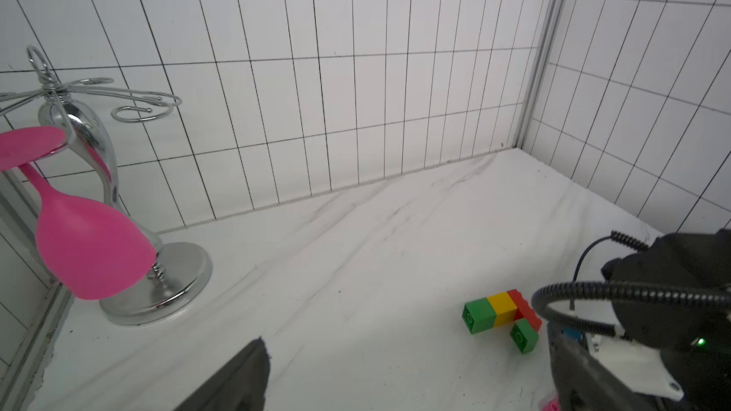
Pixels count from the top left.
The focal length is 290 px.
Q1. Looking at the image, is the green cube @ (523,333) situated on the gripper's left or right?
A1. It's right for the green cube @ (523,333).

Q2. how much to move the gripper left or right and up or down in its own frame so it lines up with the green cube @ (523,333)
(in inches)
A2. The gripper should go 7.0 inches right and 10.8 inches down.

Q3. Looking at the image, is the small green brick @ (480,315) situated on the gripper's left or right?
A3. It's right for the small green brick @ (480,315).

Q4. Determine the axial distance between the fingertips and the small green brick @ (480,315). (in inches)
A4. 9.5 inches along the approach axis.

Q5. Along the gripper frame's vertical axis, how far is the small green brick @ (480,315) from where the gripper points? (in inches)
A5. It's 10.6 inches down in the gripper's frame.

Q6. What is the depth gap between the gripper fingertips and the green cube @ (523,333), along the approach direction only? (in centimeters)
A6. Approx. 21.9 centimeters.

